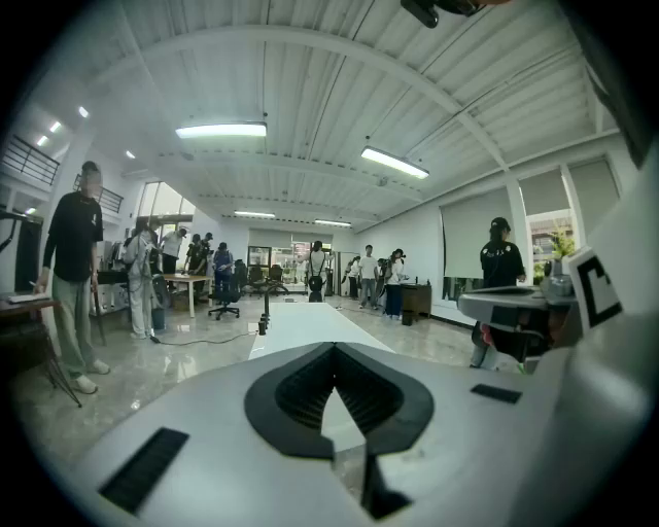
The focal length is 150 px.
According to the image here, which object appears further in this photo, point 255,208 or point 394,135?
point 255,208

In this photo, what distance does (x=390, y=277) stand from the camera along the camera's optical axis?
3.217 m

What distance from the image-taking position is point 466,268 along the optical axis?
103.38 inches

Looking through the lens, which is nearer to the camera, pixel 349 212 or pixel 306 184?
pixel 306 184

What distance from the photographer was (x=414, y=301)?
313.9cm

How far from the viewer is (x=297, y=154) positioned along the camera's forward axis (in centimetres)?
232.3

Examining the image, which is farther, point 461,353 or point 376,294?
point 376,294

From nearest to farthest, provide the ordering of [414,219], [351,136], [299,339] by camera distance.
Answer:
[299,339] < [351,136] < [414,219]

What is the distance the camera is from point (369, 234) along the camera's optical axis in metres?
5.633

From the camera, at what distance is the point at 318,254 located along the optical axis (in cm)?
294.8

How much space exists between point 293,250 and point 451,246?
182.60 inches

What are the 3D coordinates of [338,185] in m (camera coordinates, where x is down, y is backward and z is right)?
(-1.819, -3.338, 0.167)

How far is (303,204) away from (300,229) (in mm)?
1155

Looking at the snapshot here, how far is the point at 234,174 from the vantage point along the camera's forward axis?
2.737 metres

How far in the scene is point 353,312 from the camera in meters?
3.774

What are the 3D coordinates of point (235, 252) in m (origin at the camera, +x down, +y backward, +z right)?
(-0.428, -4.946, -3.353)

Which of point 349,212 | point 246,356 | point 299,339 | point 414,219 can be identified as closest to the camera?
point 299,339

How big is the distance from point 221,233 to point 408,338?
6.201 meters

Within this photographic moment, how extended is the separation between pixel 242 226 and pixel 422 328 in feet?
19.735

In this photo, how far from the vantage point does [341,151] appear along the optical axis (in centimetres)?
223.9

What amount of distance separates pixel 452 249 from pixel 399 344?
2.432 m

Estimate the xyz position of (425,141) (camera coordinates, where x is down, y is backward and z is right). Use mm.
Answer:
(-1705, -1610, 1306)

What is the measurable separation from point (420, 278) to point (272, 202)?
4.538 meters
